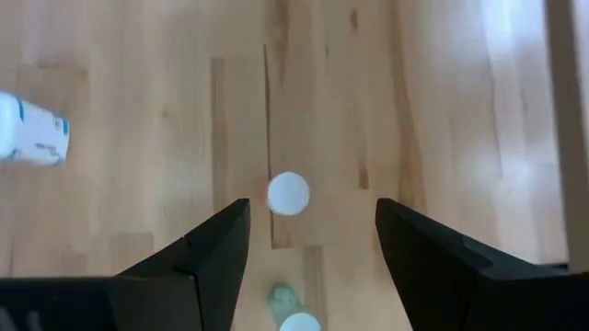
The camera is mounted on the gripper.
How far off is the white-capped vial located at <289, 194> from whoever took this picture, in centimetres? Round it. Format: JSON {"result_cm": 18}
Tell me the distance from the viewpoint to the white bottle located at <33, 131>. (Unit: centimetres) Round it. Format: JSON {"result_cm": 17}
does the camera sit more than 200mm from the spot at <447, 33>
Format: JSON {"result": true}
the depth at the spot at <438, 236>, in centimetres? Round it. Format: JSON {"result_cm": 8}
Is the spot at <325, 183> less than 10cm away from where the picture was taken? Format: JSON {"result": false}
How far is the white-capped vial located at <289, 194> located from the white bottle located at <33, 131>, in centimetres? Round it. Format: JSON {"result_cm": 15}
